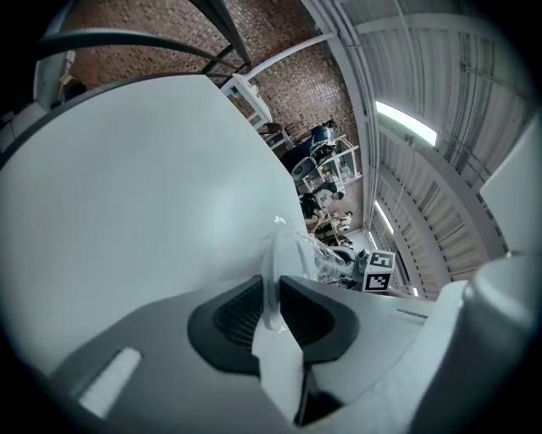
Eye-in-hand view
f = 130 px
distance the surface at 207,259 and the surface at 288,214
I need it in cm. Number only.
31.2
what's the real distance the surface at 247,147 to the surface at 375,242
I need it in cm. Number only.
613.1
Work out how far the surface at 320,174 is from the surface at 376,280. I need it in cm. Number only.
290.3
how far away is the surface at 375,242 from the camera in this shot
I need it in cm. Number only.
436.3
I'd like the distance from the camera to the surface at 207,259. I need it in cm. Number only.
12.6
